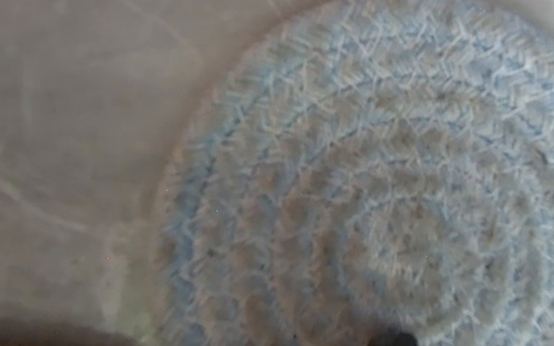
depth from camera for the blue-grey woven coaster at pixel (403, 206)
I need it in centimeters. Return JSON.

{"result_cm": 9.6}

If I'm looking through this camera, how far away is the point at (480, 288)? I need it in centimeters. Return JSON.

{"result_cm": 9.7}

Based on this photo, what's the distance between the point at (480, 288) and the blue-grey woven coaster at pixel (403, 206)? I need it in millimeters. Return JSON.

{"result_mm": 24}

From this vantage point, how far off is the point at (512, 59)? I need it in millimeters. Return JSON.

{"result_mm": 88}

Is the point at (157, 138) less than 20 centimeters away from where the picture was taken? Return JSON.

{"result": true}

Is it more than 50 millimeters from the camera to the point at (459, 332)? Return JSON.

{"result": true}

